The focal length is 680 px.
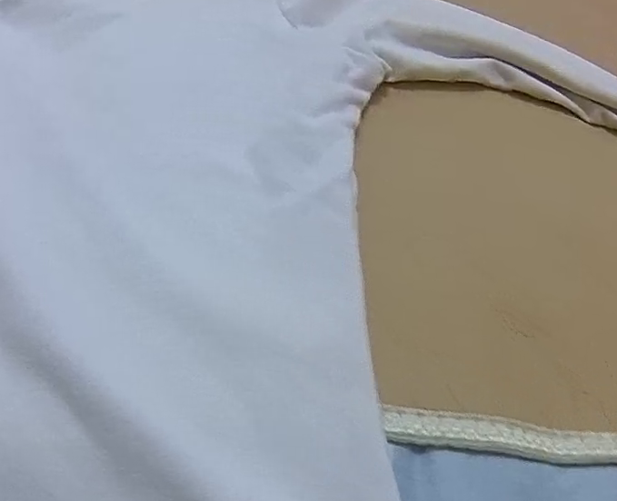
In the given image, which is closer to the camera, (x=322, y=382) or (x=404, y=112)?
(x=322, y=382)

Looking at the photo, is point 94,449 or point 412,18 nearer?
point 94,449

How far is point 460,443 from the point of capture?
27.4 cm

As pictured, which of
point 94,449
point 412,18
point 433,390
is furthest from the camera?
point 412,18

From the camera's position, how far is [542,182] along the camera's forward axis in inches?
15.73

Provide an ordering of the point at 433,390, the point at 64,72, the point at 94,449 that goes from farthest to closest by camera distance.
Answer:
the point at 64,72 → the point at 433,390 → the point at 94,449

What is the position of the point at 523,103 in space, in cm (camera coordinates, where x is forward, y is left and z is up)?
(45.5, -15.2, 10.7)

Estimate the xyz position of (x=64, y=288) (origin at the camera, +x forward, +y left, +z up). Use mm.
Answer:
(281, 105, -15)

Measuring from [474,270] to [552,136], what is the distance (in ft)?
0.503

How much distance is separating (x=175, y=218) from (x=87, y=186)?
4.8cm

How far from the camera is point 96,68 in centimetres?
37.5

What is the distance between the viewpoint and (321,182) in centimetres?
34.8

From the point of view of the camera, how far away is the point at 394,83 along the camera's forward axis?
1.429 feet

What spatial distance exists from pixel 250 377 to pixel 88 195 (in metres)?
0.122

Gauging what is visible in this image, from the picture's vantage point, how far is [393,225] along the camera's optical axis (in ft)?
1.147

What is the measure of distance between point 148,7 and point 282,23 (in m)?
0.088

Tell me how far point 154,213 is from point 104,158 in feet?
0.149

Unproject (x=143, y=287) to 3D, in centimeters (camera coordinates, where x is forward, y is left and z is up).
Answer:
(29.0, 7.2, -1.5)

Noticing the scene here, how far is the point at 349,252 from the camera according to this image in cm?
32.2

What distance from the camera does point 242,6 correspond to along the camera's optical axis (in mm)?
431

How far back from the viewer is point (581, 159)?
426mm

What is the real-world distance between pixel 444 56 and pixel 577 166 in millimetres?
113

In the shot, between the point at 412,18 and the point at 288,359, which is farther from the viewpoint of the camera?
the point at 412,18
